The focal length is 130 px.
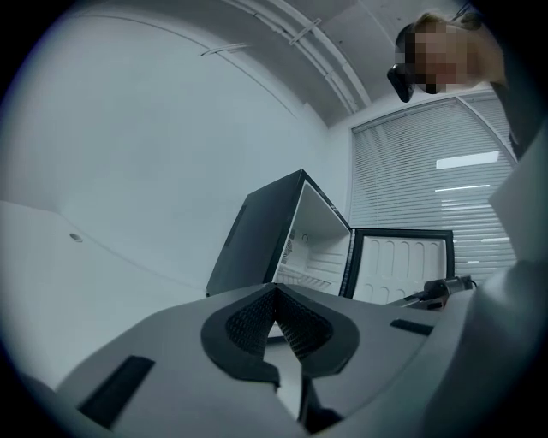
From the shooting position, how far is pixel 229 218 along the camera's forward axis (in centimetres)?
55.9

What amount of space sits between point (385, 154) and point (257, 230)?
1005 mm

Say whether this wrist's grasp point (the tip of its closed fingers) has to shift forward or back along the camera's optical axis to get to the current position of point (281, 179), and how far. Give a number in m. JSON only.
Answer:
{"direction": "forward", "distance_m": 0.312}

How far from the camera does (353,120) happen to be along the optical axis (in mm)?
1088

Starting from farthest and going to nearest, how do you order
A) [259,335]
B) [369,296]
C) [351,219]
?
[351,219] > [369,296] > [259,335]

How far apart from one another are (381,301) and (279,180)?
57.0cm

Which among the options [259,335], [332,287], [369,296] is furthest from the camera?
[332,287]

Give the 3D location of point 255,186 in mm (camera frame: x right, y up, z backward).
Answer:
(-96, 171, -658)

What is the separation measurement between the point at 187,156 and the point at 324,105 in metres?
1.757

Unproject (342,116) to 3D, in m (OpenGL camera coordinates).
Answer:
(0.866, 1.313, -1.277)

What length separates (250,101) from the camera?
0.696 meters

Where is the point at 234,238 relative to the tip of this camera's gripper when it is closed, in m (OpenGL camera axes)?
(-0.158, -0.018, -0.364)

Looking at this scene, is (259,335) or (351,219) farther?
(351,219)

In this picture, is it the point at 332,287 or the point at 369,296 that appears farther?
the point at 332,287

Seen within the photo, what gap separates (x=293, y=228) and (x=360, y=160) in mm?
784

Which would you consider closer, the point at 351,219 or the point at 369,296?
the point at 369,296

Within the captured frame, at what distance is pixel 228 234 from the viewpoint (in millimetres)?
547

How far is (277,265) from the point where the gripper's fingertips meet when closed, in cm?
16.9

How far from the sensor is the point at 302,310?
70 millimetres

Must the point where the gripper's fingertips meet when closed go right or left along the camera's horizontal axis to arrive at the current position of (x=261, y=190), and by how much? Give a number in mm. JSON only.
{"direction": "left", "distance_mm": 57}

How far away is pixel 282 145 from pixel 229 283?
862 millimetres

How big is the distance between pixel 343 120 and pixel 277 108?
3.058 ft

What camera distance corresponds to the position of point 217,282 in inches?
15.99

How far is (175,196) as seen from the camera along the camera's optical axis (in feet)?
1.421

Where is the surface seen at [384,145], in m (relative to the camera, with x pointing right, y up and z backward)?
(0.814, 0.548, -0.708)

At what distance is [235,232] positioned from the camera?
0.494 m

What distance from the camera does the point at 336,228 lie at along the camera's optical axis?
0.544m
